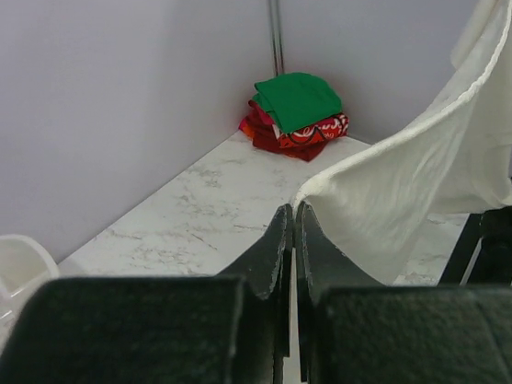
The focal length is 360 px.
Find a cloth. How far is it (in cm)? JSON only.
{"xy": [297, 98], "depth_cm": 97.7}
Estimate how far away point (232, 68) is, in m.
1.021
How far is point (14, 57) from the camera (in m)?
0.600
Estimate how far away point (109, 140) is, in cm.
79.4
